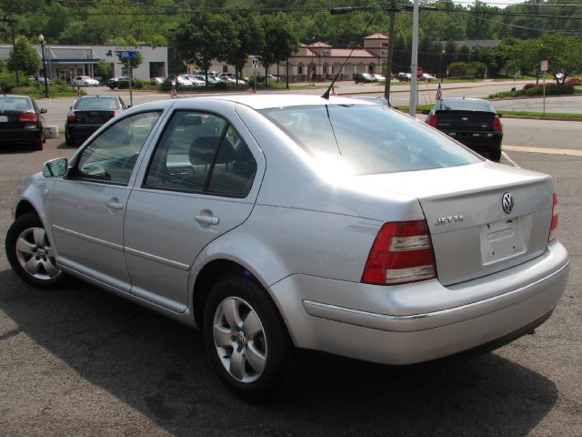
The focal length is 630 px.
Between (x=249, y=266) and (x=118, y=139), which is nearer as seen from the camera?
(x=249, y=266)

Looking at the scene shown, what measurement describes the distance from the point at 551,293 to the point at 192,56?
7284cm

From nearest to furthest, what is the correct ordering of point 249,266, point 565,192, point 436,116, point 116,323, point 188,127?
point 249,266 < point 188,127 < point 116,323 < point 565,192 < point 436,116

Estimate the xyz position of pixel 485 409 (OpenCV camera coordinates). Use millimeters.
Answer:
(1064, 1045, 3455)

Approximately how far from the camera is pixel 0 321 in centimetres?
478

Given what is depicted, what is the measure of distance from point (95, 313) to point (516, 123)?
2694 centimetres

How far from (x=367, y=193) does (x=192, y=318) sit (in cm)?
144

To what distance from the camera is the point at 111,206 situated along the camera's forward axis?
14.0 feet

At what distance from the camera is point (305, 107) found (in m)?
3.93

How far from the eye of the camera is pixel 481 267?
3.15 meters

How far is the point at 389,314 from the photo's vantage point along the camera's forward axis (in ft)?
9.30

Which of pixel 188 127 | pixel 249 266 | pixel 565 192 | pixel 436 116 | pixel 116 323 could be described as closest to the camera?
pixel 249 266

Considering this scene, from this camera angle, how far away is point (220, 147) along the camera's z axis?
3754 millimetres

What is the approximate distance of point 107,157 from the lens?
468cm

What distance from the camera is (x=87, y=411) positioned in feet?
11.3

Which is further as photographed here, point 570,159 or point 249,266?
point 570,159

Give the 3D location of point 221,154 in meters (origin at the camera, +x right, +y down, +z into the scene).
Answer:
(-0.41, -0.38, 3.73)

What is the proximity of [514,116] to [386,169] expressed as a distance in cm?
3219

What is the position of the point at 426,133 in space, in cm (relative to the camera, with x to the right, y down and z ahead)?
(91, -58, 427)

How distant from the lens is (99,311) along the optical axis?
197 inches

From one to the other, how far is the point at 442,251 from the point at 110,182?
2490mm

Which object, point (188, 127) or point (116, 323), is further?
point (116, 323)

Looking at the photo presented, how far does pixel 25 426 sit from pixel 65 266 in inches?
72.8
